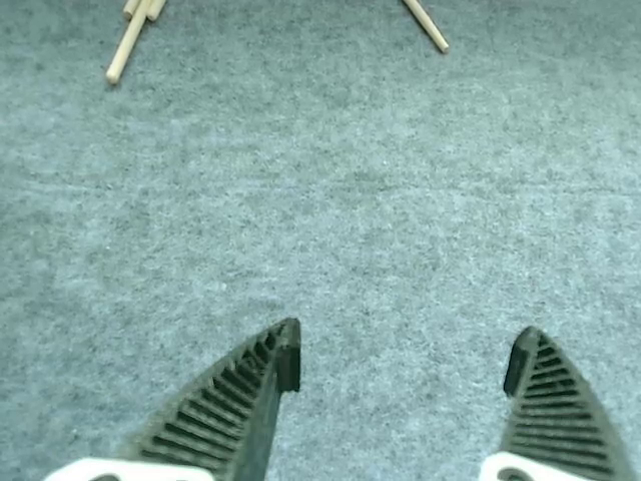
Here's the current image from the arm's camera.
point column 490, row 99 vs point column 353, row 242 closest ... point column 353, row 242
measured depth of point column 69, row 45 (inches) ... 9.3
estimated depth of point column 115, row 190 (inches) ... 8.0
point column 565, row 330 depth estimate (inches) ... 7.7
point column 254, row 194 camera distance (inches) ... 8.2
